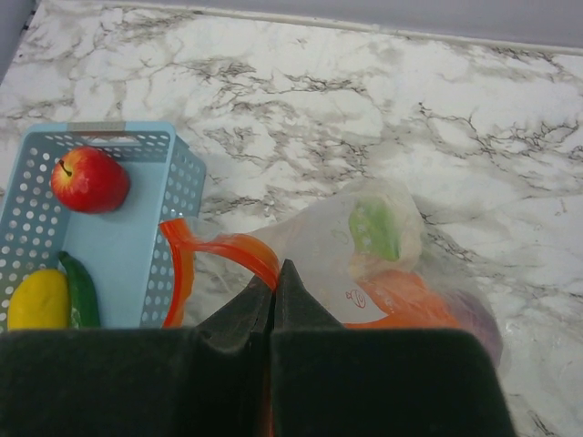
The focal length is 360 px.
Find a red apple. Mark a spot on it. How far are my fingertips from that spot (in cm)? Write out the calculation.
Where the fingertips would meet: at (279, 267), depth ~ 14.9 cm
Red apple: at (89, 182), depth ~ 39.7 cm
Ahead = object depth - fingertip depth = 39.7 - 14.9 = 24.8 cm
Right of the fingertips ~ -22.2 cm
Down from the fingertips ~ -6.2 cm
Straight-line distance = sqrt(ahead**2 + right**2 + down**2) = sqrt(24.8**2 + (-22.2)**2 + (-6.2)**2) = 33.9 cm
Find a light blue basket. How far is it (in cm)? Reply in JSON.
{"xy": [120, 245], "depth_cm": 44.5}
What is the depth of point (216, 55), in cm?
47.3
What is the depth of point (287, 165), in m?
0.411
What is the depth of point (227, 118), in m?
0.446
